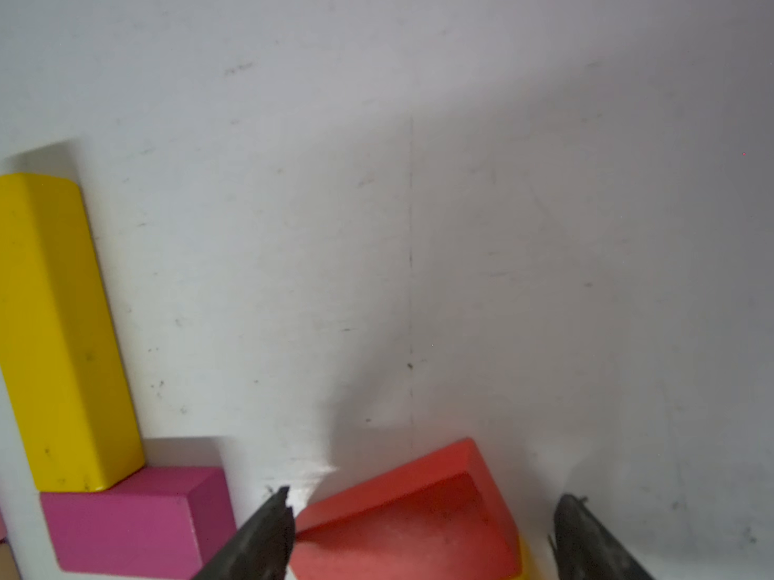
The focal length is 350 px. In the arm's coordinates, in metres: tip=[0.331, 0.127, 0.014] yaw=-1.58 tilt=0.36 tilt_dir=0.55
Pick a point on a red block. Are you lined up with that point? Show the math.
Red block: at (399, 539)
Where the gripper would land: (430, 518)
Error right in the image ≈ -0.007 m
Error up in the image ≈ -0.002 m
Image right, in the arm's axes = (cos(yaw), sin(yaw)) = (cos(-1.58), sin(-1.58)) = (-0.009, -1.000)
Image up, in the arm's axes = (-sin(yaw), cos(yaw)) = (1.000, -0.009)
Move = error right × image right + error up × image up = -0.007 × (-0.009, -1.000) + (-0.002) × (1.000, -0.009) = (-0.002, 0.007) m
New position = tip + move = (0.331, 0.127) + (-0.002, 0.007) = (0.329, 0.134) m
Length of the move = √((-0.002)² + 0.007²) = 0.007 m
Lined up (within 0.02 m)? 0.007 < 0.02, so yes
